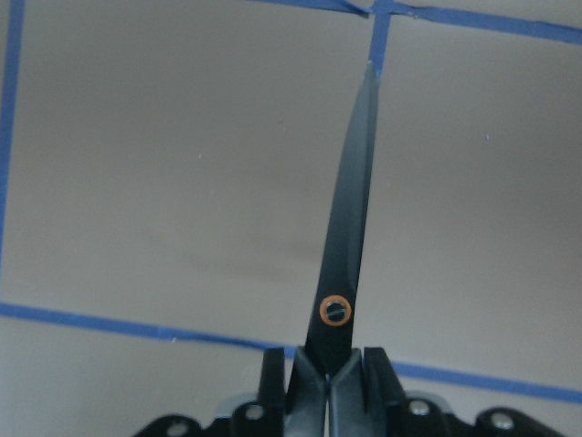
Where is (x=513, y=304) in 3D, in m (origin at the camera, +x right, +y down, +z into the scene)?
(0.150, 0.058, 0.285)

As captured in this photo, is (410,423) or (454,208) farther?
(454,208)

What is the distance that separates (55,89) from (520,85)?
305 millimetres

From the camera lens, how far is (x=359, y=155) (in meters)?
0.14

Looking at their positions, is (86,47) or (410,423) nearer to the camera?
(410,423)

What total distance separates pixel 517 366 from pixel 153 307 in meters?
0.25

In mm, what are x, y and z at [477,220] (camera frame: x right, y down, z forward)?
(124, 2, 281)

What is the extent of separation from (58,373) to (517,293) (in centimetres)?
32.3

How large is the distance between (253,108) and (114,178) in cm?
10.5

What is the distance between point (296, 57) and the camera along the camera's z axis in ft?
0.91

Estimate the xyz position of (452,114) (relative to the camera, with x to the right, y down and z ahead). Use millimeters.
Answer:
(105, -67, 276)

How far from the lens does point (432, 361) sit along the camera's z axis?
0.953 ft

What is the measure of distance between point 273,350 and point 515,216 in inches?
8.07

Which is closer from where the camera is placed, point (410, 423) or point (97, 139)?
point (410, 423)

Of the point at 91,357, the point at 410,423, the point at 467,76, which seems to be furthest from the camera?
the point at 91,357

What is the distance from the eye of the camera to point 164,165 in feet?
0.94

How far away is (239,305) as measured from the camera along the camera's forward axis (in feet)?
0.96

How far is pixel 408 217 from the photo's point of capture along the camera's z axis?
0.927 ft

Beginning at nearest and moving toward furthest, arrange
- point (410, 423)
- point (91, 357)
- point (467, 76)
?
point (410, 423) < point (467, 76) < point (91, 357)

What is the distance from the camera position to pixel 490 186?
0.915 ft

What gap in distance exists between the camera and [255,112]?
28.0 cm

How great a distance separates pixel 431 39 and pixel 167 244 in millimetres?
220

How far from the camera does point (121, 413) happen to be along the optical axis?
301 millimetres
